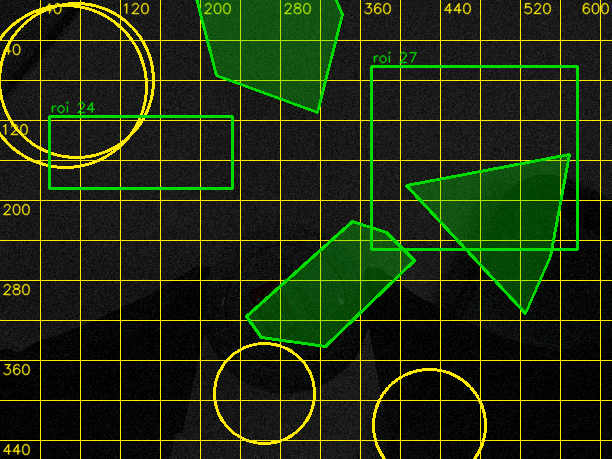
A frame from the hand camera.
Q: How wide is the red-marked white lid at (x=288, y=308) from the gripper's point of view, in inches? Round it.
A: 2
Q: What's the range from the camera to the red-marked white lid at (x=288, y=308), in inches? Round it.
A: 5
